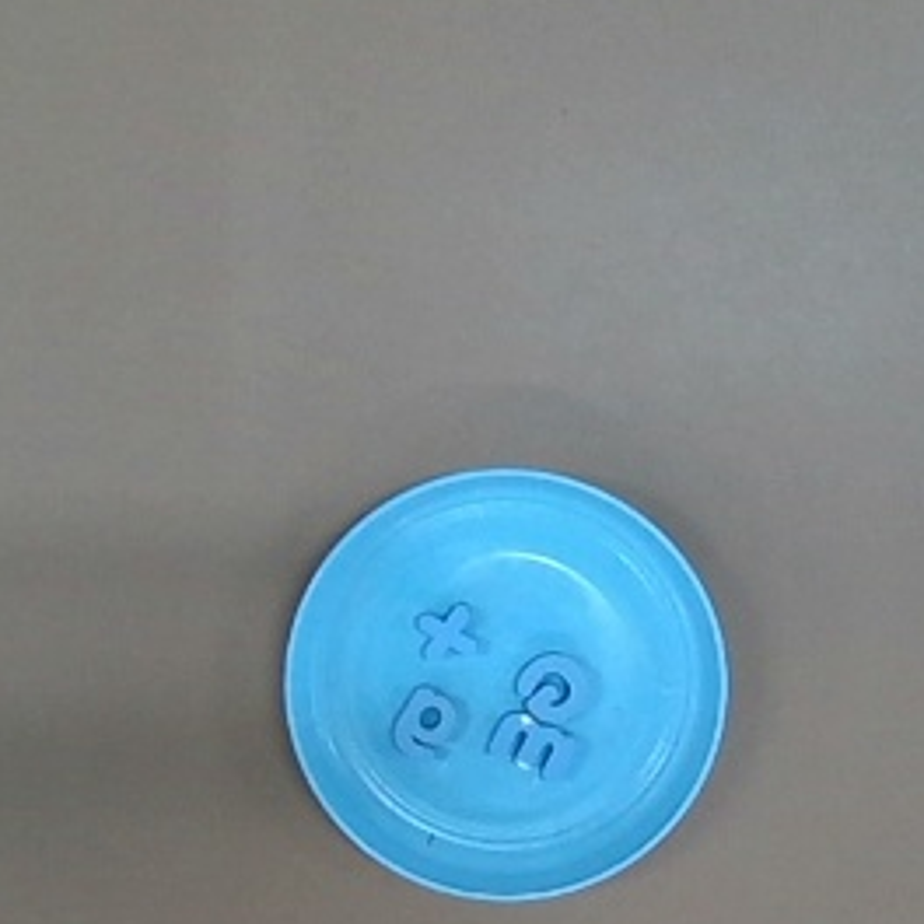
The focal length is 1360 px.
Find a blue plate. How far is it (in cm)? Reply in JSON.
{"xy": [509, 677], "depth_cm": 62.5}
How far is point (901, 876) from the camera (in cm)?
63.8
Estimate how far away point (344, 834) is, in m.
0.641
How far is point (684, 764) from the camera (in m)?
0.615
